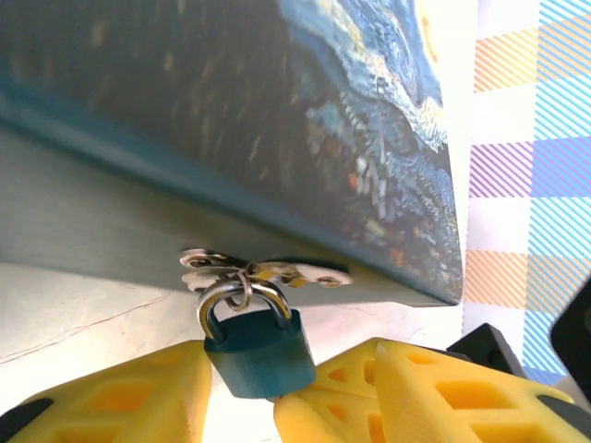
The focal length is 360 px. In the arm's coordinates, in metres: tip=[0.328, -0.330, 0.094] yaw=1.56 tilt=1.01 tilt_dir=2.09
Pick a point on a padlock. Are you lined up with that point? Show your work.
Padlock: pixel (259, 355)
Going straight down, the gripper lands at: (293, 359)
Offset right in the picture ≈ -0.011 m
Offset up in the picture ≈ 0.004 m
Picture right, in the arm's axes = (cos(yaw), sin(yaw)) = (cos(1.56), sin(1.56)) = (0.011, 1.000)
Picture up, in the arm's axes = (-sin(yaw), cos(yaw)) = (-1.000, 0.011)
Move = offset right × picture right + offset up × picture up = -0.011 × (0.011, 1.000) + 0.004 × (-1.000, 0.011) = (-0.004, -0.011) m
New position = tip + move = (0.328, -0.330) + (-0.004, -0.011) = (0.324, -0.341) m
Distance to move = √((-0.004)² + (-0.011)²) = 0.012 m
Lined up (within 0.02 m)? 0.012 < 0.02, so yes
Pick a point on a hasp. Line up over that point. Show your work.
Hasp: pixel (267, 272)
Going straight down, the gripper lands at: (293, 359)
Offset right in the picture ≈ -0.017 m
Offset up in the picture ≈ 0.025 m
Picture right, in the arm's axes = (cos(yaw), sin(yaw)) = (cos(1.56), sin(1.56)) = (0.011, 1.000)
Picture up, in the arm's axes = (-sin(yaw), cos(yaw)) = (-1.000, 0.011)
Move = offset right × picture right + offset up × picture up = -0.017 × (0.011, 1.000) + 0.025 × (-1.000, 0.011) = (-0.025, -0.017) m
New position = tip + move = (0.328, -0.330) + (-0.025, -0.017) = (0.303, -0.347) m
Distance to move = √((-0.025)² + (-0.017)²) = 0.030 m
Lined up already (within 0.02 m)? 0.030 ≥ 0.02, so no
